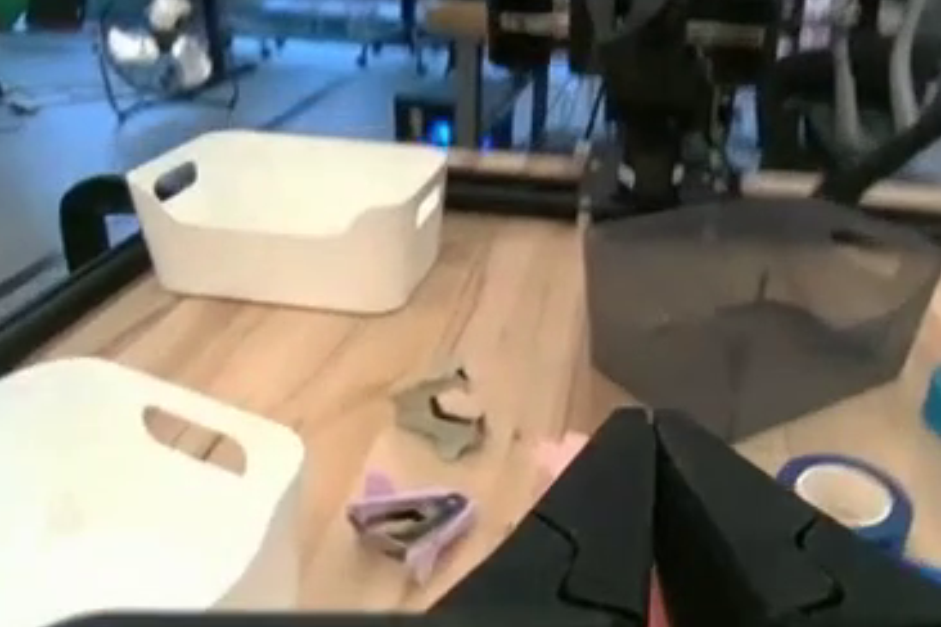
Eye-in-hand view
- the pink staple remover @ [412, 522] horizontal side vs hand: left
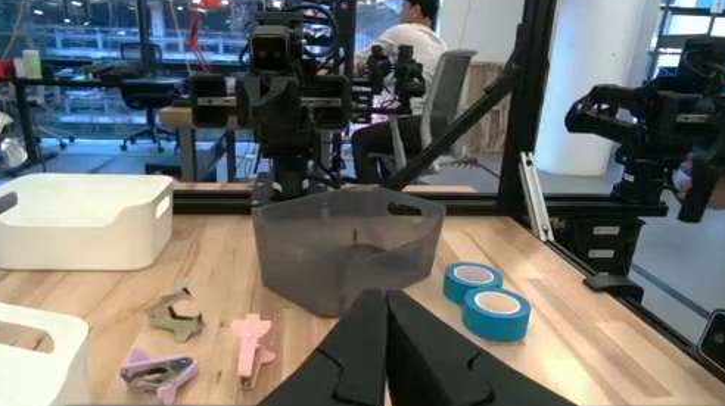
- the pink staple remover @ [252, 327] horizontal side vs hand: left
